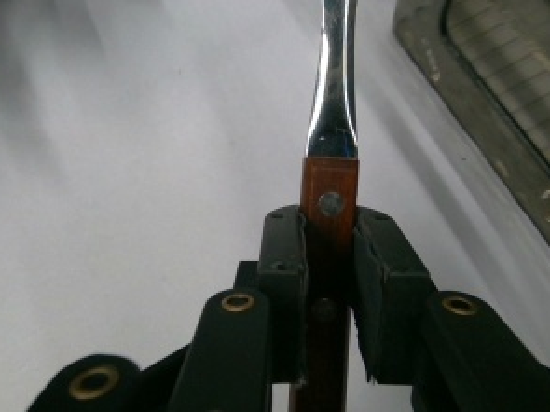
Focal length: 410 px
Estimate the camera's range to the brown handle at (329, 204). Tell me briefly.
Roughly 8.5 centimeters.
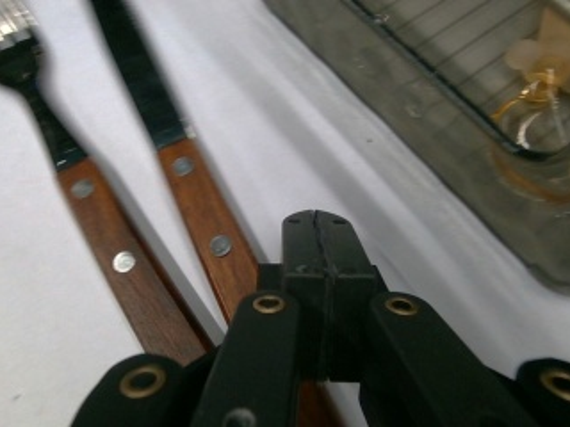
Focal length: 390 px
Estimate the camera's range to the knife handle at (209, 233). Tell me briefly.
Roughly 10.6 centimeters.
